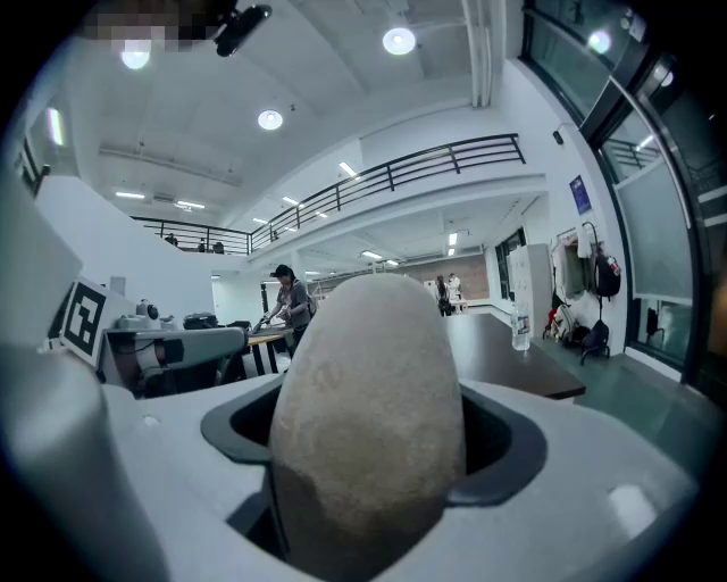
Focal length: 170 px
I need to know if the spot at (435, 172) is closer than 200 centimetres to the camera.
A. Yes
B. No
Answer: B
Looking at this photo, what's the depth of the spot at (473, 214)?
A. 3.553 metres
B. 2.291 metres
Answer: A
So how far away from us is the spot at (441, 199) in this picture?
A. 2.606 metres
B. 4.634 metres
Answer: A
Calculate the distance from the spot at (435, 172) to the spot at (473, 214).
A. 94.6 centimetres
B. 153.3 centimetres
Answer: B
